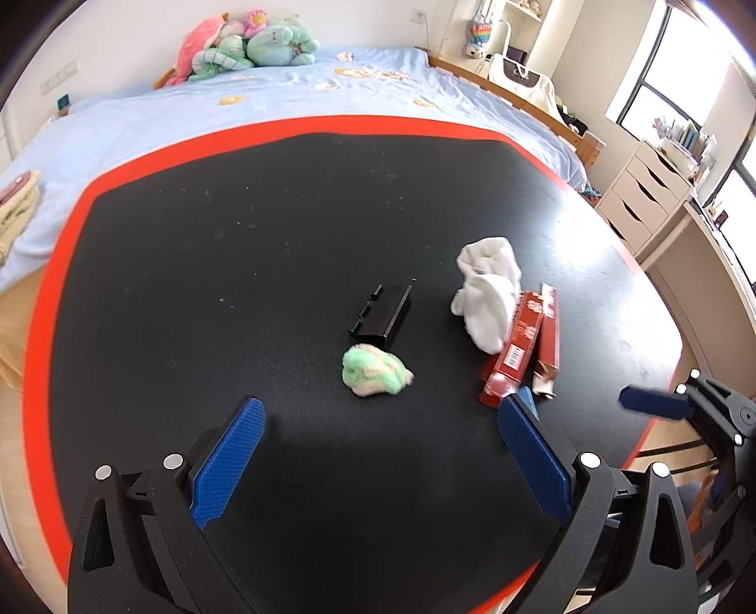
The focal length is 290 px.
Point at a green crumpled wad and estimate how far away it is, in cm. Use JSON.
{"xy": [375, 369], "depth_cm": 14.1}
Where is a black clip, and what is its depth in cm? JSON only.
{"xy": [382, 311], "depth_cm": 16.7}
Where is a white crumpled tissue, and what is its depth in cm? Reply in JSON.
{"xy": [489, 294], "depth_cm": 15.8}
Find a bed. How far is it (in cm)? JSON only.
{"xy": [283, 98], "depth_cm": 52.3}
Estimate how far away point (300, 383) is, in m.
0.148
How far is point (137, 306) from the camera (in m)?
0.146
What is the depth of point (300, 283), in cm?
18.0
